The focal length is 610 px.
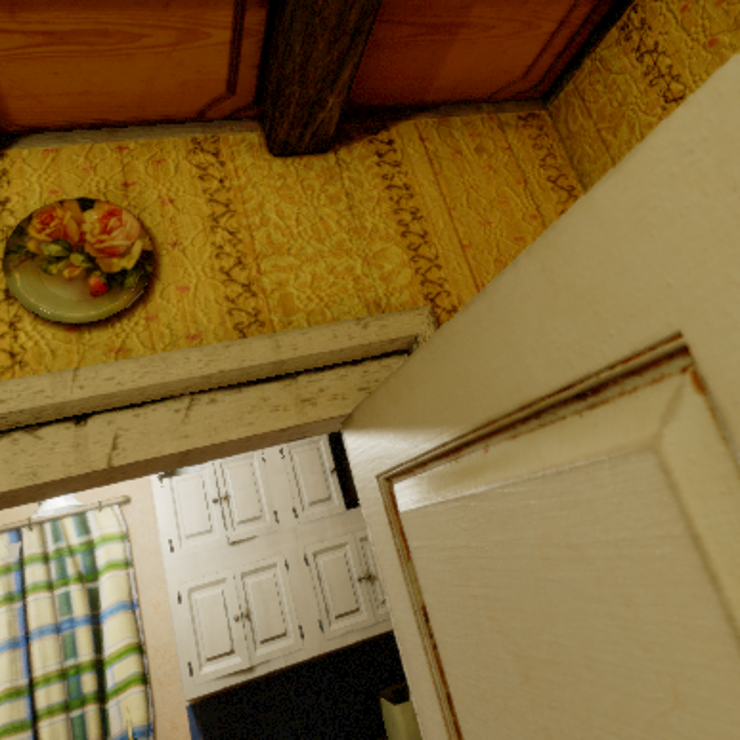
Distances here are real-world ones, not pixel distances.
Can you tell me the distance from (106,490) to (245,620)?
114 centimetres

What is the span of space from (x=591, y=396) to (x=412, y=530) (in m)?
0.57

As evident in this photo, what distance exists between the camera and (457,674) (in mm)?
1060

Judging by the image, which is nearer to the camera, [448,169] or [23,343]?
[23,343]

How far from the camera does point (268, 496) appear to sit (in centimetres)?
336

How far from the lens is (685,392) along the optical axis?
20.5 inches

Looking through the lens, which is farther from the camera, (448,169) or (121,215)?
(448,169)

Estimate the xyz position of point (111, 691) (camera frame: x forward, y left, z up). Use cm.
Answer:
(324, 131, -158)

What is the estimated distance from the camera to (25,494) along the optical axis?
1182 millimetres

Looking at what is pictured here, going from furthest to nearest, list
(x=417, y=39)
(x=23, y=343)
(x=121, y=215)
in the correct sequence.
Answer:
(x=417, y=39)
(x=121, y=215)
(x=23, y=343)

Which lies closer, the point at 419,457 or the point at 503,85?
the point at 419,457

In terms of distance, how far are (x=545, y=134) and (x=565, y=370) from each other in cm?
137

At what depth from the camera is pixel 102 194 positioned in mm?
1335

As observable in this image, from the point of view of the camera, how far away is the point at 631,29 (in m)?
1.46

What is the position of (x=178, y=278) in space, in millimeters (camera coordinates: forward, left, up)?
(1330, 431, 211)

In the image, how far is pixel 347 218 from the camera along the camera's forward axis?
150 cm

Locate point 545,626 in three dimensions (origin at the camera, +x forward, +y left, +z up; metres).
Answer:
(0.77, -0.20, -0.29)

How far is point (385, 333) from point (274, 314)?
0.25 metres

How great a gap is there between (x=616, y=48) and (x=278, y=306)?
109 centimetres

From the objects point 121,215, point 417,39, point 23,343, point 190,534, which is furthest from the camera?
point 190,534

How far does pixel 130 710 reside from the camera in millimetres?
3270

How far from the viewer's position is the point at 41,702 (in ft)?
10.4

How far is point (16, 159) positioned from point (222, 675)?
2612 millimetres
